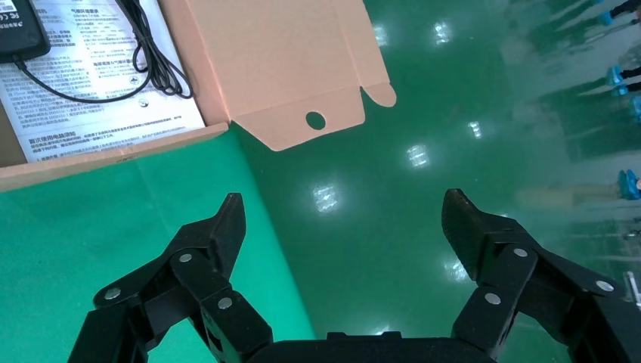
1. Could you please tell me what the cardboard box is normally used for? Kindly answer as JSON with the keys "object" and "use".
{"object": "cardboard box", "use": "packing, storing and shipping items"}
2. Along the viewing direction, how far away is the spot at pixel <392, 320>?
46.6 cm
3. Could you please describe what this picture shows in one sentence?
A black two-fingered gripper is seen above a green surface with an open cardboard box holding a black adapter, a cable and a printed sheet, while a shiny green floor stretches beyond with people's feet in blue coverings at the edge.
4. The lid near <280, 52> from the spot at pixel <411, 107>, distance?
33.2 cm
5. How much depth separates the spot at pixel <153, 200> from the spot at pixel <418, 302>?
20.4 cm
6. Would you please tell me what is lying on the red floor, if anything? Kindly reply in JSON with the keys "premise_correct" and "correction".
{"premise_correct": false, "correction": "The floor is not red; it is a shiny green."}
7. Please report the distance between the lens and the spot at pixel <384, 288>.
46.8 cm
